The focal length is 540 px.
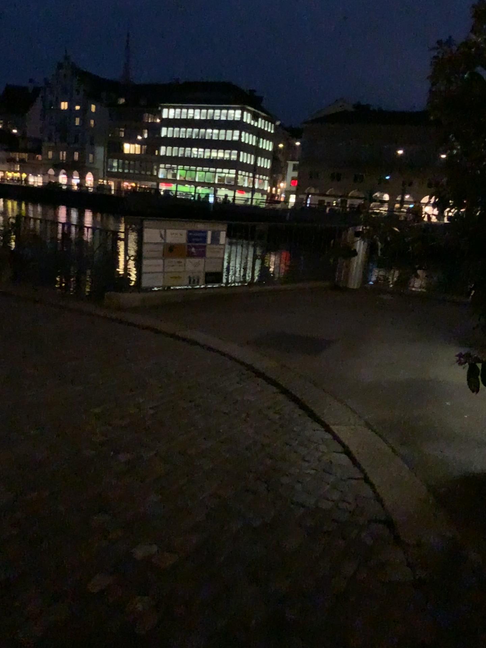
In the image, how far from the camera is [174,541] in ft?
7.15

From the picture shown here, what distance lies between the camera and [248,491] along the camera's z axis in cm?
268

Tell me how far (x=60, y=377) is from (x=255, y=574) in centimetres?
264

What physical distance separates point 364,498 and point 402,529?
0.94 ft

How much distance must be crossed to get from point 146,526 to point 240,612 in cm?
62

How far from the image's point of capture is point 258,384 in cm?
448

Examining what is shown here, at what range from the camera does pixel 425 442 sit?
3453 millimetres

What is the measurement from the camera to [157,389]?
410 cm

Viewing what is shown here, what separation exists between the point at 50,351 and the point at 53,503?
2.73 metres

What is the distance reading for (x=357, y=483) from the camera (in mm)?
2859

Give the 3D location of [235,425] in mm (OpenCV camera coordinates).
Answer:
(-44, 714, 3543)

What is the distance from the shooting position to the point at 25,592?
5.95 feet

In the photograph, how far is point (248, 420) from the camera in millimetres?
3652

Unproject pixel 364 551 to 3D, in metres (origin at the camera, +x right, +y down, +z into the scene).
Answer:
(0.51, 0.98, 2.25)

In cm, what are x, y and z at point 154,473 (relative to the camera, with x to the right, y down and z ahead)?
(-45, 81, 277)

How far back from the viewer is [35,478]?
8.43 ft

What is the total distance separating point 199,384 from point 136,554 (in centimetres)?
232
